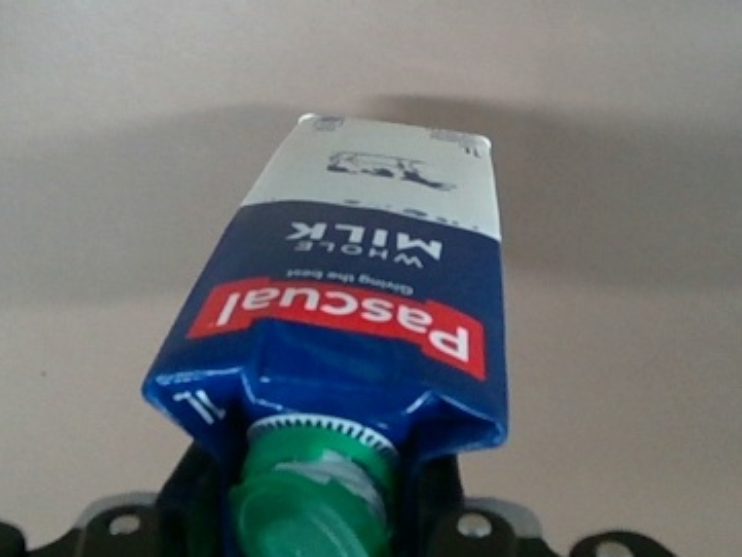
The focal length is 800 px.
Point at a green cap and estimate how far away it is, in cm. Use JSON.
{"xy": [315, 539], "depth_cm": 12.6}
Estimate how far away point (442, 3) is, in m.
0.361
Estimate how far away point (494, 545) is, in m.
0.113
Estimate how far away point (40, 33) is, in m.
0.377
